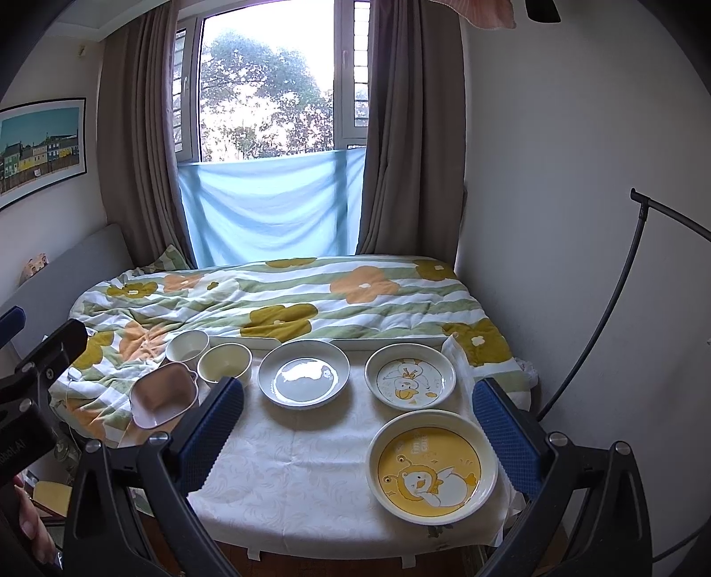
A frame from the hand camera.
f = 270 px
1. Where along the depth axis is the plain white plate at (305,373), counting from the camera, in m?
Depth: 0.534 m.
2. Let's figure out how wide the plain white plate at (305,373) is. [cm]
Close to 18.5 cm.
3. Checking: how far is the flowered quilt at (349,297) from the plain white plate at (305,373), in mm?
Around 615 mm, point to point.
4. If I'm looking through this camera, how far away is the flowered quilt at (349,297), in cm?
It's 112.2 cm away.
